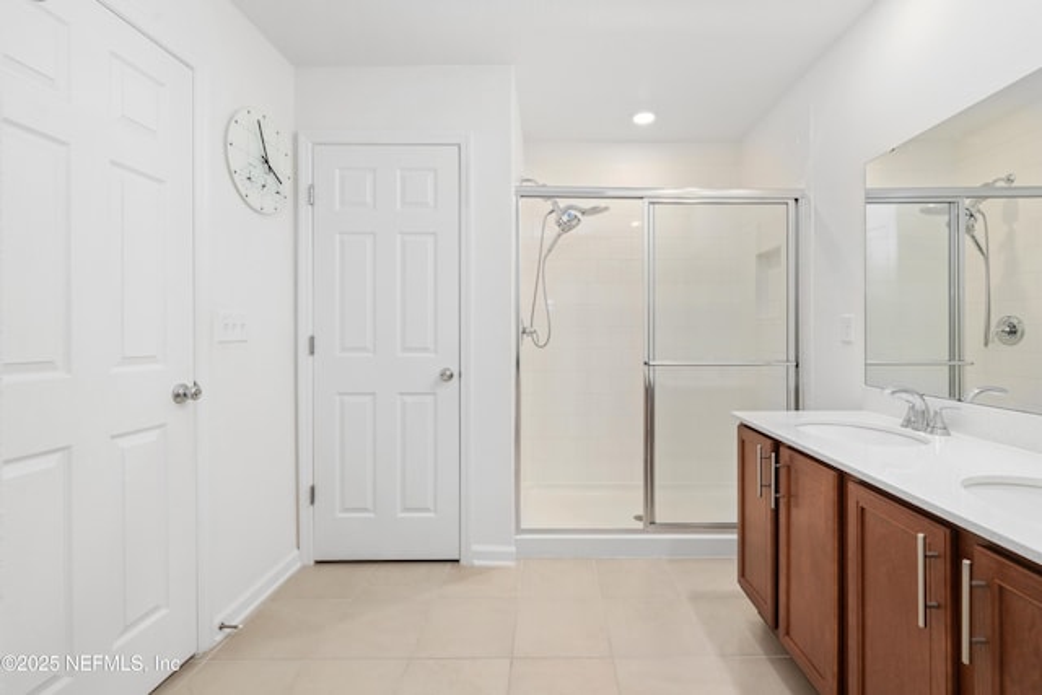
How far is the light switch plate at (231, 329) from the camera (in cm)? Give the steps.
Endpoints: (213, 326), (249, 326)
True size ≈ 13.6 cm
Apparent size = 249 - 213 = 36 px
Focal length ≈ 560 px
Distance from the camera = focal length × true size / apparent size = 560 × 13.6 / 36 = 211.6 cm
